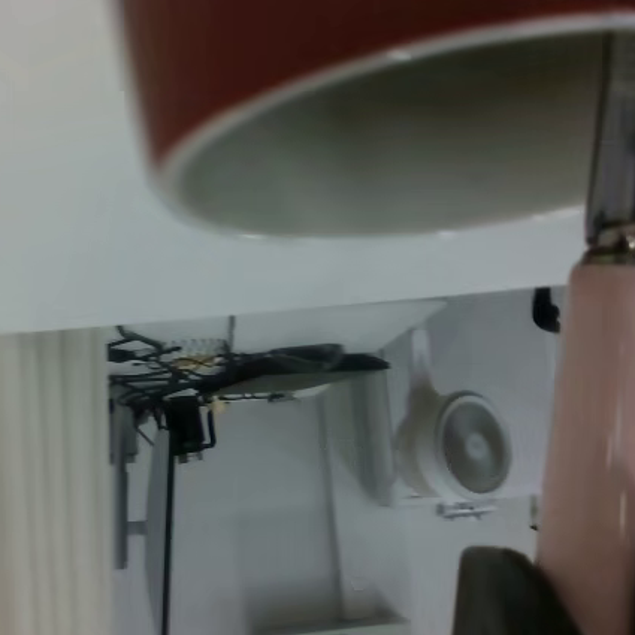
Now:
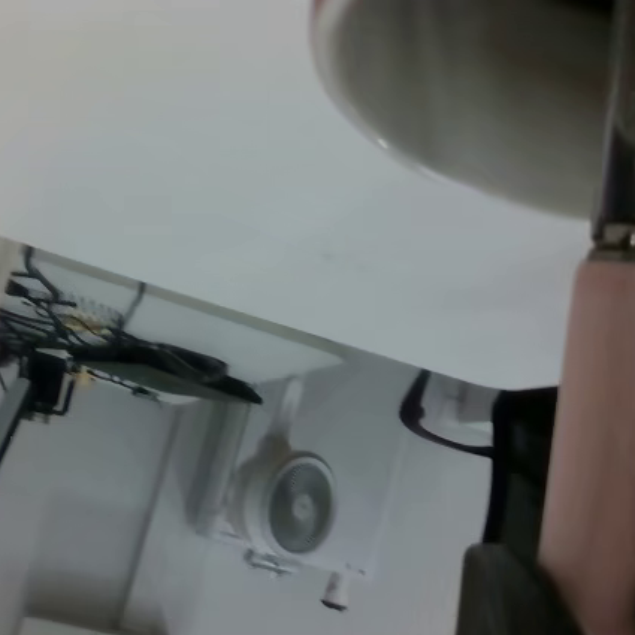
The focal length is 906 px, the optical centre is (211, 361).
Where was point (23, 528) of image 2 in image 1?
[220, 560]
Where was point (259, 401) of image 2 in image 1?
[387, 365]
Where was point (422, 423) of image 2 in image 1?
[560, 320]
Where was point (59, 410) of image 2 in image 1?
[207, 443]
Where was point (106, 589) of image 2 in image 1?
[319, 588]
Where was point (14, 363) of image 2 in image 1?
[150, 417]
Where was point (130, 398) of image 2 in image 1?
[269, 405]
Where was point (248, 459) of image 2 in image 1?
[403, 420]
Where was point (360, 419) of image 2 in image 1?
[498, 338]
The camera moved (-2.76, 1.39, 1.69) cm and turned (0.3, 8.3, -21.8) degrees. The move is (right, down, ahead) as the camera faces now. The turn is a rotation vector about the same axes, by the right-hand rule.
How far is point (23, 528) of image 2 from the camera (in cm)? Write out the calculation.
Match in image 1: (220, 560)
Lens distortion: small
Corrected for the turn = (220, 560) rotated by (-0.3, -8.3, 21.8) degrees = (14, 532)
Shift in x = 14 − 23 = -9 px, too small to triangulate
Estimated depth ≈ 217.4 cm
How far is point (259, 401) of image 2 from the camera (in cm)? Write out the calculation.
Match in image 1: (387, 365)
Lens distortion: small
Corrected for the turn = (387, 365) rotated by (-0.3, -8.3, 21.8) degrees = (242, 409)
Shift in x = 242 − 259 = -17 px
Pixels from centre = 242 − 211 = 31 px
Depth = (focal length × move right − pixels from centre × move ahead) / shift = (906 × (-2.76) − 31 × 1.69) / (-17) = (-2500.56 − 52.39) / (-17) = -2552.95 / (-17) = 150.2 cm
